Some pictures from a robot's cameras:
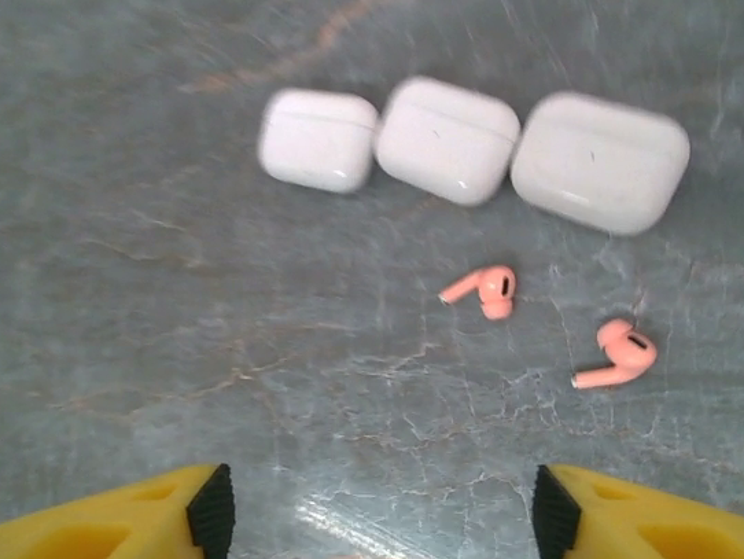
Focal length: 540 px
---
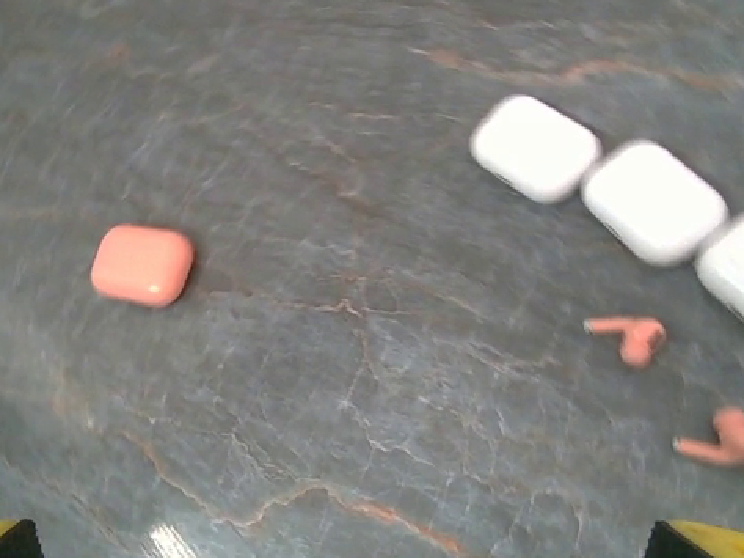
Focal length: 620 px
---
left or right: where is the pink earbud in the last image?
right
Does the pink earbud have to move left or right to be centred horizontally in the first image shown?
left
